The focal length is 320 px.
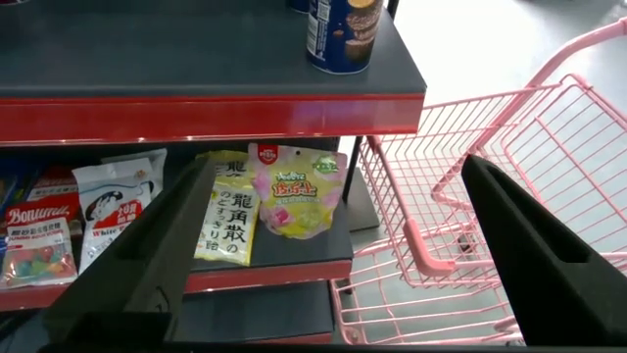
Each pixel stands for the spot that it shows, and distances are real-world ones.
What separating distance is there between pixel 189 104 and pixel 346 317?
878 millimetres

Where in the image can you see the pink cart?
(428,257)

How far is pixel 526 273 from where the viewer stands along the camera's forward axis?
8.8cm

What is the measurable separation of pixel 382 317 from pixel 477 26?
2365 mm

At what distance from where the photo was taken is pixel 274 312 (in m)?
0.94

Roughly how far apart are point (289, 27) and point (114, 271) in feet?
1.12

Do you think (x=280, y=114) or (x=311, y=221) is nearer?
(x=280, y=114)

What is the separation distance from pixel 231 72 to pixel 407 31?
2355 mm

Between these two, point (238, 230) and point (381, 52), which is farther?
point (238, 230)

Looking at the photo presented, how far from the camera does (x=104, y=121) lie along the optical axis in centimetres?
27.5

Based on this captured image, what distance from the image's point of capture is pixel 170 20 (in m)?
0.35

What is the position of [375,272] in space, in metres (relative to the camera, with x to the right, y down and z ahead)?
(0.233, 0.336, 1.154)

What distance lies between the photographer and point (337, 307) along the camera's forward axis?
943mm

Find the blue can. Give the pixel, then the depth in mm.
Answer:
[342,28], 270 mm

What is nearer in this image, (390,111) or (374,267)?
(390,111)

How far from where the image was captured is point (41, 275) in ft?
1.88

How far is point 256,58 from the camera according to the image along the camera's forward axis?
0.31m

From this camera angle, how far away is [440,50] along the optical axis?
2.21 meters

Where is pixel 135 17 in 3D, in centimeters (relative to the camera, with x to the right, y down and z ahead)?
(-19.4, -17.9, 35.6)
